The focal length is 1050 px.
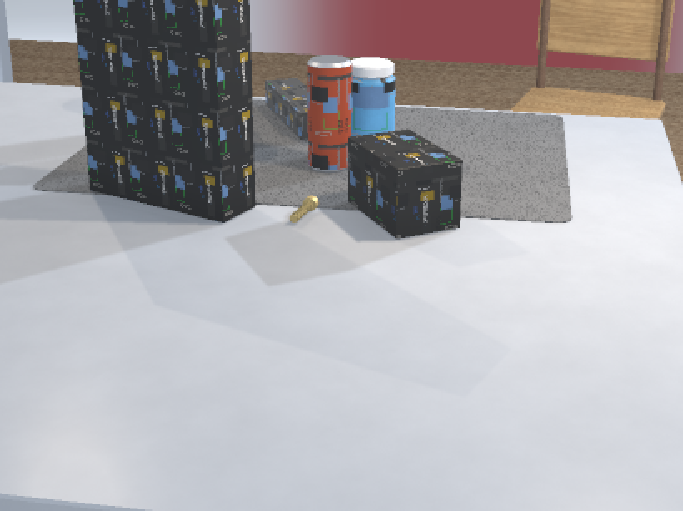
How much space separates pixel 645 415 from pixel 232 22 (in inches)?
22.05

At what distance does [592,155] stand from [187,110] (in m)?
0.54

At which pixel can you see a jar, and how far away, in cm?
(372, 95), 127.6 cm

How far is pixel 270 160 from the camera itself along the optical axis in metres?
1.31

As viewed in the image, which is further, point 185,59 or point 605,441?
point 185,59

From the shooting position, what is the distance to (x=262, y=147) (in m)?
1.36

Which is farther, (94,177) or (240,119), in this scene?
(94,177)

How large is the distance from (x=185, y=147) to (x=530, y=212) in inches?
14.88

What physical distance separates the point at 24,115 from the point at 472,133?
62.6cm

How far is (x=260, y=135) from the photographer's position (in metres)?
1.40

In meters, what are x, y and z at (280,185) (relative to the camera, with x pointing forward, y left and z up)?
(1.225, 0.070, 0.081)

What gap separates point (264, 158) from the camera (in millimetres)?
1314

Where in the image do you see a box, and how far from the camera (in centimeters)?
(165,62), 108.3 centimeters

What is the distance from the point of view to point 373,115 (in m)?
1.29

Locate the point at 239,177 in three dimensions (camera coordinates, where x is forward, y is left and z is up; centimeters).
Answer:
(112.2, 10.8, 8.3)

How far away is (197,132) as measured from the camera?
43.01 inches

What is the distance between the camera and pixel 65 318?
0.92 meters

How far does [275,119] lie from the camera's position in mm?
1477
